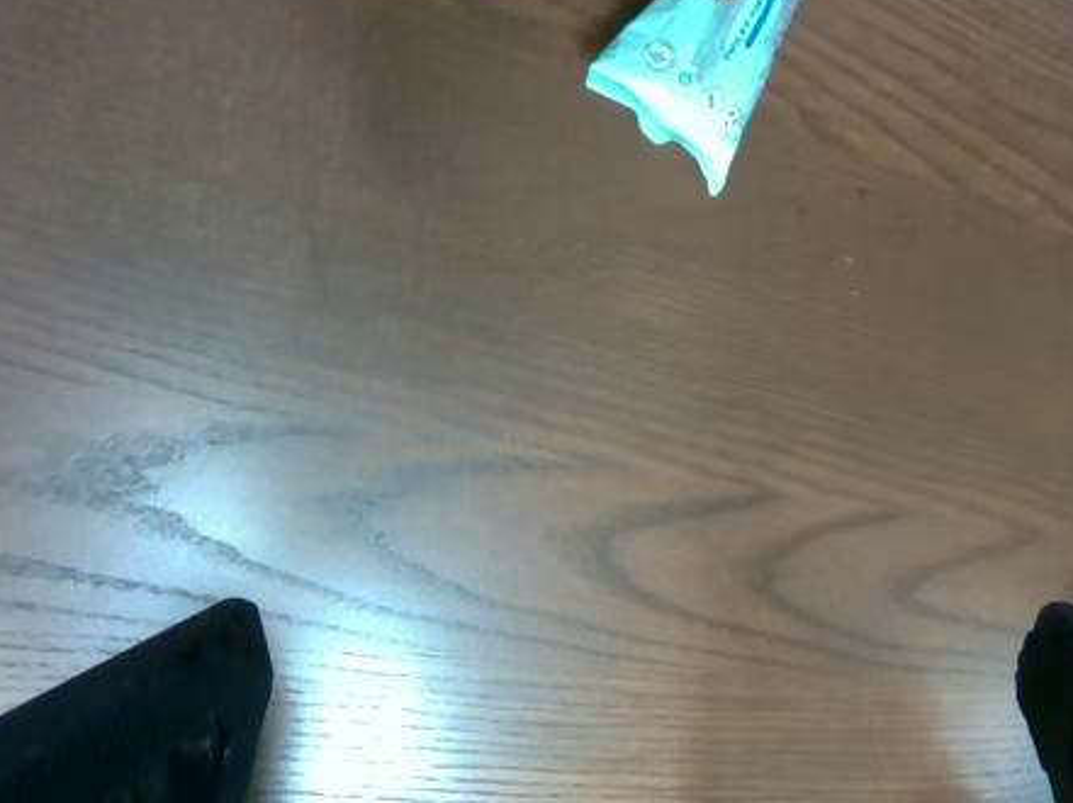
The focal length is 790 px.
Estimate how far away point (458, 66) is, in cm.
33.4
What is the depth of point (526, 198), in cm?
35.2
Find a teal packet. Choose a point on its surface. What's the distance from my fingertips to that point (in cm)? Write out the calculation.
Where the fingertips would meet: at (632, 647), depth ≈ 9.5 cm
Teal packet: at (680, 69), depth ≈ 33.4 cm
Forward = object depth - fingertip depth = 33.4 - 9.5 = 23.9 cm
Right of the fingertips ≈ 1.8 cm
Down from the fingertips ≈ -16.0 cm
Total distance = √(forward² + right² + down²) = √(23.9² + 1.8² + (-16.0)²) = 28.8 cm
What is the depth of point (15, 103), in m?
0.283
